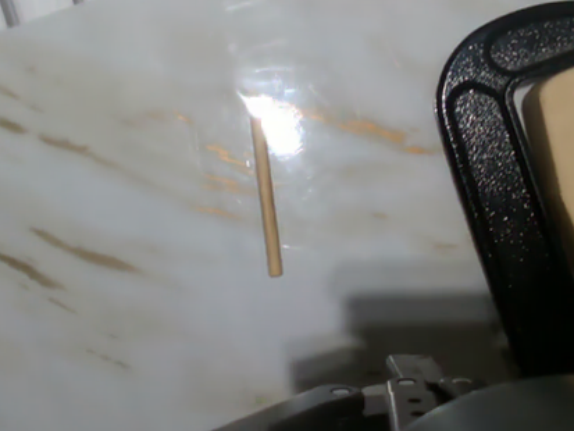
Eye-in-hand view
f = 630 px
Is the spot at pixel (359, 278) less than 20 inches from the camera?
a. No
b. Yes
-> b
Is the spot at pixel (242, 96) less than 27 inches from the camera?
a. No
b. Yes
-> b
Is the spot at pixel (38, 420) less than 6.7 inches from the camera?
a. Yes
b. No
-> b
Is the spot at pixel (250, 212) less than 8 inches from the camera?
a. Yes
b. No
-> b
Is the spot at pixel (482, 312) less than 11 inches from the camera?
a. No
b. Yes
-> a
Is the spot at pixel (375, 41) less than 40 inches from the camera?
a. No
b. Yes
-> b
